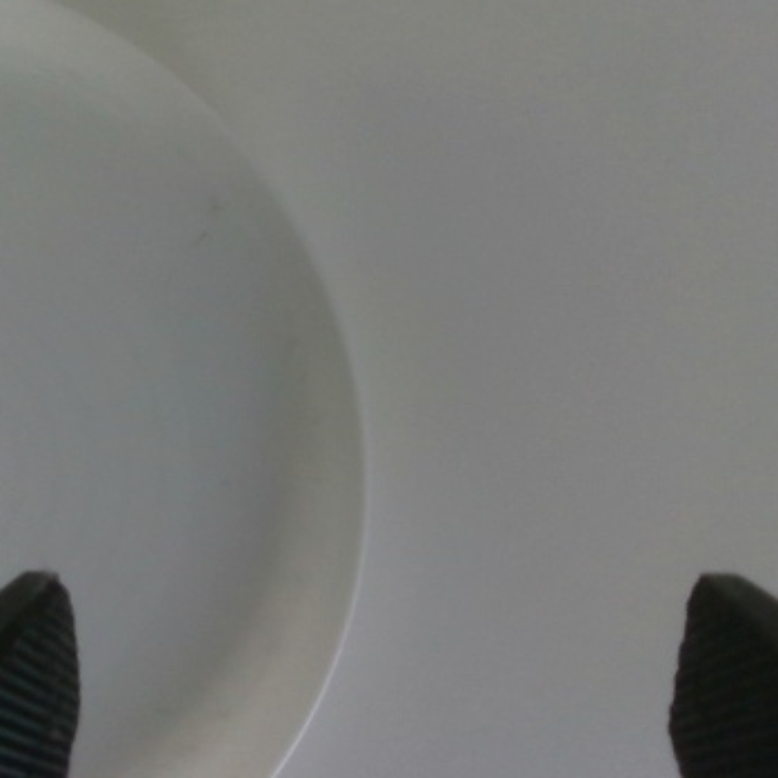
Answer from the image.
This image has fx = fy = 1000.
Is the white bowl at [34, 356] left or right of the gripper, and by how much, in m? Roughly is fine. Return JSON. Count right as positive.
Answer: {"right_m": -0.07}
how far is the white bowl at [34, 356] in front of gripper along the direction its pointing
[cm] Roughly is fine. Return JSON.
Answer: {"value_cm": 10}
